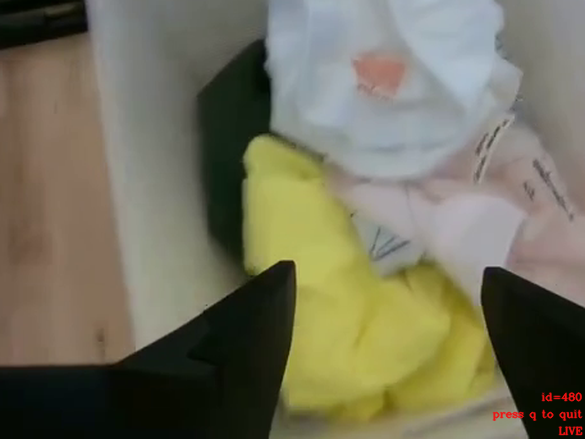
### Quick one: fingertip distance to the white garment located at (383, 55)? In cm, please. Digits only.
18.5

